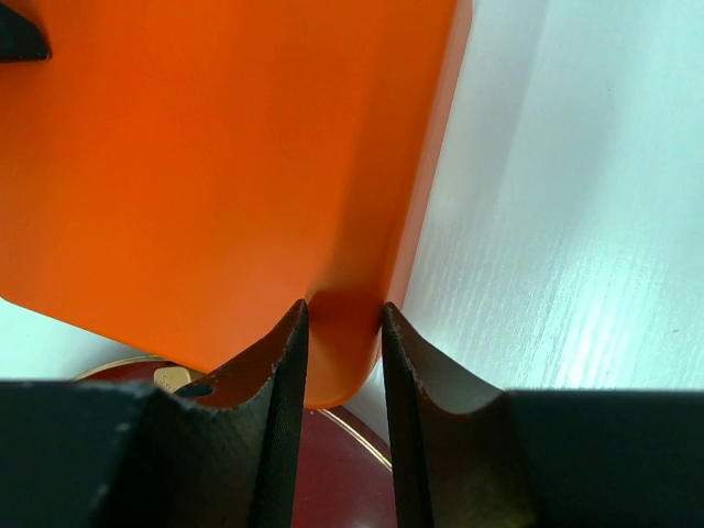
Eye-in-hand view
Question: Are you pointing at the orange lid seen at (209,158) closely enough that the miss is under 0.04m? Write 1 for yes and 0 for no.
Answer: 0

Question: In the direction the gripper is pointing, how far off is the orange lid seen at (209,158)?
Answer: approximately 0.033m

